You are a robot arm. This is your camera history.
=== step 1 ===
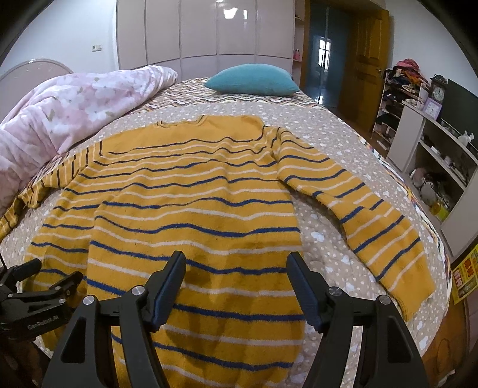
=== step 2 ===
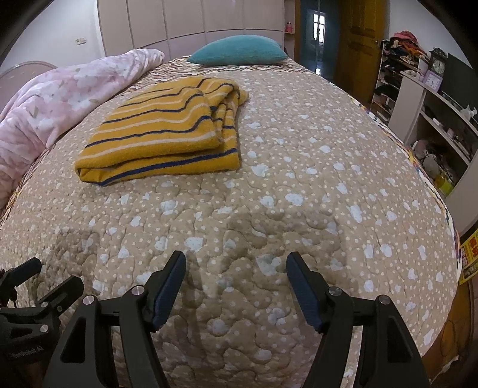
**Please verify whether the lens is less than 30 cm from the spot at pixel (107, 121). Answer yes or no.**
yes

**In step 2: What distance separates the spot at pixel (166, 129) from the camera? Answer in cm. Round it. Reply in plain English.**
The range from the camera to the spot at pixel (166, 129) is 18 cm.

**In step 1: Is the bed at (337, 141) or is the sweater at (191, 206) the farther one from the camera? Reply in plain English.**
Depth comparison of the bed at (337, 141) and the sweater at (191, 206): the farther is the bed.

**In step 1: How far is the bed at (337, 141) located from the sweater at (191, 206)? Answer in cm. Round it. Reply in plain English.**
In the real scene, the bed at (337, 141) and the sweater at (191, 206) are separated by 37 cm, point to point.

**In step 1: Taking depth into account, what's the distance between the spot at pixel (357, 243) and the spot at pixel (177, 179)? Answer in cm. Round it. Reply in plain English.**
Going straight from the spot at pixel (357, 243) to the spot at pixel (177, 179) covers 24 cm.

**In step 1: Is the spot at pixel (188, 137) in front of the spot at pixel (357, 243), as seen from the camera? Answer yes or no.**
no

